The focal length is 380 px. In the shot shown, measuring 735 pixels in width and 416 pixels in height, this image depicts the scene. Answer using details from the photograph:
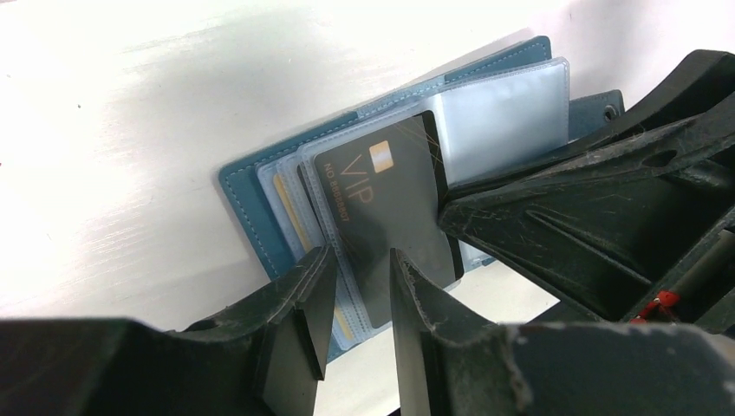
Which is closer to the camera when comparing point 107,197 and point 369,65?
point 107,197

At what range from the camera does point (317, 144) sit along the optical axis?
14.2 cm

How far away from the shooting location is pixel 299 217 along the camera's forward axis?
14.7cm

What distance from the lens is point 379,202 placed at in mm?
159

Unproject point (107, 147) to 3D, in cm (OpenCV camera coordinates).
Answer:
(-8.3, -2.0, 11.6)

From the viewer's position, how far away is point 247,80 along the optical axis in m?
0.130

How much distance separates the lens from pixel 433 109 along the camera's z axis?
16.0 cm

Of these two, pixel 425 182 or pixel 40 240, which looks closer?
pixel 40 240

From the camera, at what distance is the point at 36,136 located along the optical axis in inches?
4.22

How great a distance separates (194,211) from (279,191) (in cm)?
3.0

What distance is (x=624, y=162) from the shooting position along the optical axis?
13.1 centimetres

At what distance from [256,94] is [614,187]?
0.437ft

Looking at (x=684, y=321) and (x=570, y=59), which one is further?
(x=570, y=59)

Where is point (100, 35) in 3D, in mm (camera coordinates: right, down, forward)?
(-79, -51, 108)

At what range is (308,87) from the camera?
0.140 metres

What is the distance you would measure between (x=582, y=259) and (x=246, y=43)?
147mm

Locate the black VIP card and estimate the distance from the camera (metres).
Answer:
(381, 209), 0.160 metres
